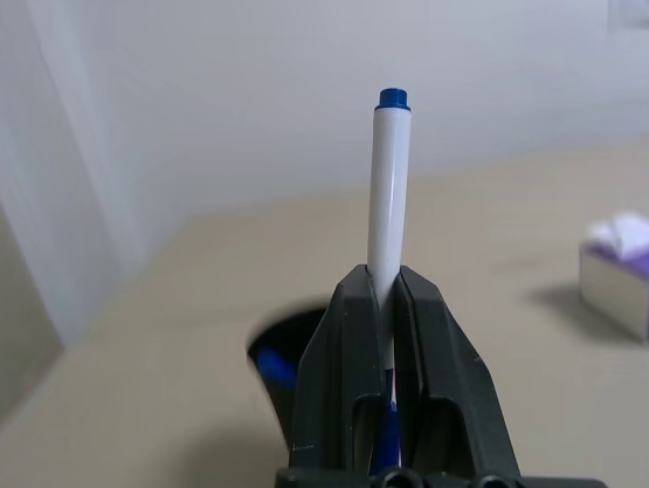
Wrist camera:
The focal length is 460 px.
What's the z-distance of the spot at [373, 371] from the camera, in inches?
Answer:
3.3 inches.
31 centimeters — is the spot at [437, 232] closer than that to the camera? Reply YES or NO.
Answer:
NO.
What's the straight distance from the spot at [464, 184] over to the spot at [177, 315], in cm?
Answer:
57.3 centimeters.
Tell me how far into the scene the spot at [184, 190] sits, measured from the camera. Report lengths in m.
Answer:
0.988 meters.
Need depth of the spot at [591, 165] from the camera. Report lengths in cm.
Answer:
82.5 centimeters.
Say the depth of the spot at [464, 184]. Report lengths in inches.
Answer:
34.4 inches.
